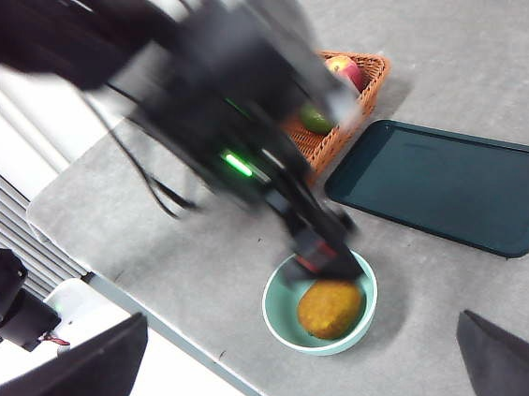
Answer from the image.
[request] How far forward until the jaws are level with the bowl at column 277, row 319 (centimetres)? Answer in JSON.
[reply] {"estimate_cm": 27}
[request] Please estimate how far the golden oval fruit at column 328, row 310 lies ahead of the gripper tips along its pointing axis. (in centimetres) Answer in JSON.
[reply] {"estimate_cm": 26}
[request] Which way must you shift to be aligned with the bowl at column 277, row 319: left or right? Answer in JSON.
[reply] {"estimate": "left"}
